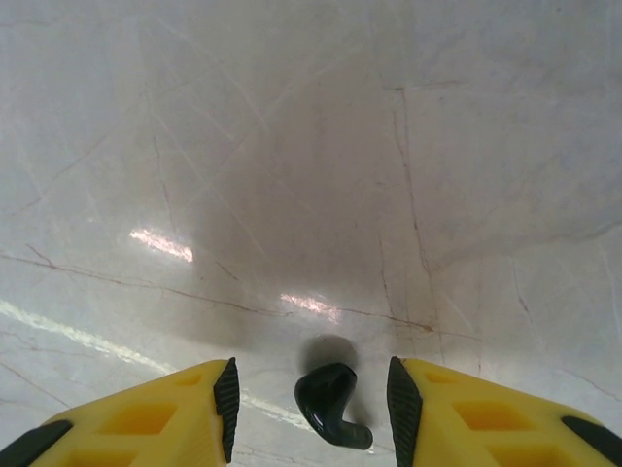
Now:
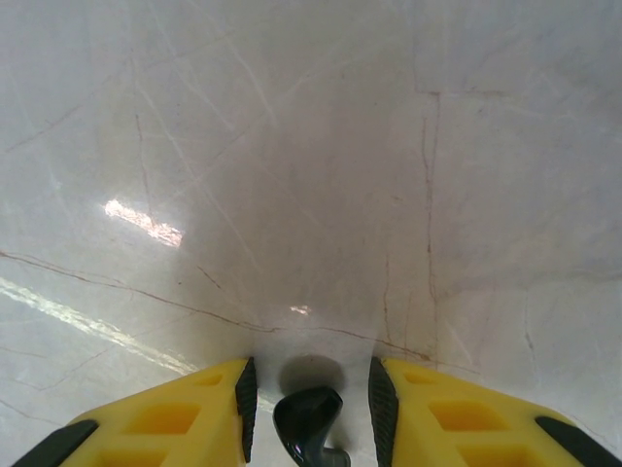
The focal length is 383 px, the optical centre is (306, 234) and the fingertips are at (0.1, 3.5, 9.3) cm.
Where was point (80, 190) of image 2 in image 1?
[112, 205]
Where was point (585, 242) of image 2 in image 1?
[558, 205]
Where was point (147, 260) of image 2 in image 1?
[172, 261]
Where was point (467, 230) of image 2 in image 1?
[448, 205]
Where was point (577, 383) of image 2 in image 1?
[578, 342]
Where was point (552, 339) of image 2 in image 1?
[545, 300]
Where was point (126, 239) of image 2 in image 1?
[153, 244]
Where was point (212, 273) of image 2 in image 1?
[228, 267]
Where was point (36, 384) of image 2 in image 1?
[88, 383]
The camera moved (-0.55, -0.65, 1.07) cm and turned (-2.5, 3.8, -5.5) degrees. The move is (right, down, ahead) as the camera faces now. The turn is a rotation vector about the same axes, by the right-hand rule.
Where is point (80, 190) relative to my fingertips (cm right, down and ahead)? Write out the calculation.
In image 1: (112, 205)
Lens distortion: small
Without the rotation = (112, 205) rotated by (2.5, -3.8, 5.5) degrees = (82, 166)
Disparity in y = 166 − 190 = -24 px
Pixels from centre = 166 − 234 = -68 px
Depth = (focal length × move down − pixels from centre × move ahead) ÷ disparity = (383 × (-0.65) − (-68) × 1.07) ÷ (-24) = (-248.95 − (-72.76)) ÷ (-24) = -176.19 ÷ (-24) = 7.3 cm
Right of the camera = (x − centre x) × depth ÷ focal length = (80 − 306) × 7.3 ÷ 383 = -4.3 cm
Down from the camera = (y − centre y) × depth ÷ focal length = (190 − 234) × 7.3 ÷ 383 = -0.8 cm
From the fingertips = (right, down, depth) − fingertips = (-4.3, -0.8, 7.3) − (0.1, 3.5, 9.3) = (-4.4, -4.3, -2.0) cm
Between the fingers? no
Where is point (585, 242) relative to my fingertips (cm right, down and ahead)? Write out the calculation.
In image 1: (558, 205)
Lens distortion: small
Without the rotation = (558, 205) rotated by (2.5, -3.8, 5.5) degrees = (526, 212)
Disparity in x = 526 − 585 = -59 px
Pixels from centre = 526 − 306 = 220 px
Depth = (focal length × move right − pixels from centre × move ahead) ÷ disparity = (383 × (-0.55) − 220 × 1.07) ÷ (-59) = (-210.65 − 235.4) ÷ (-59) = -446.05 ÷ (-59) = 7.6 cm
Right of the camera = (x − centre x) × depth ÷ focal length = (585 − 306) × 7.6 ÷ 383 = 5.5 cm
Down from the camera = (y − centre y) × depth ÷ focal length = (242 − 234) × 7.6 ÷ 383 = 0.2 cm
From the fingertips = (right, down, depth) − fingertips = (5.5, 0.2, 7.6) − (0.1, 3.5, 9.3) = (5.4, -3.3, -1.7) cm
Between the fingers? no
